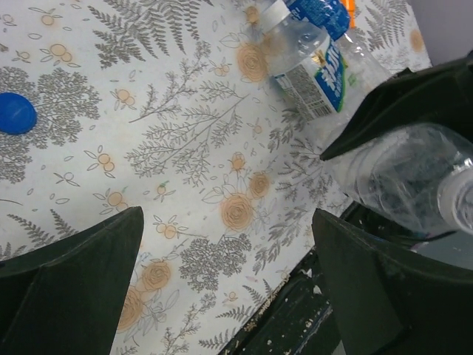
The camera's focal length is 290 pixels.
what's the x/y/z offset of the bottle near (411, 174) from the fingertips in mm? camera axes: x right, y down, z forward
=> [97, -21, 3]
